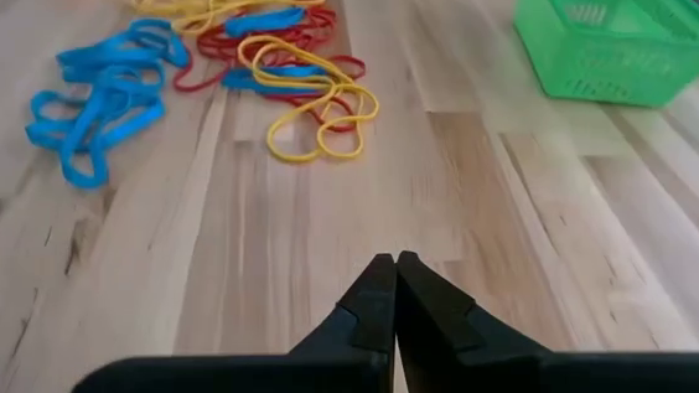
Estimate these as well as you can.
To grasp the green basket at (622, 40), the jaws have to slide right.
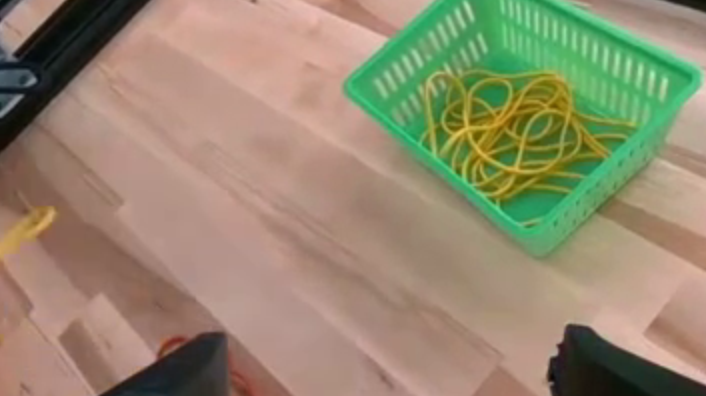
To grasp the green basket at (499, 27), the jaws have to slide right.
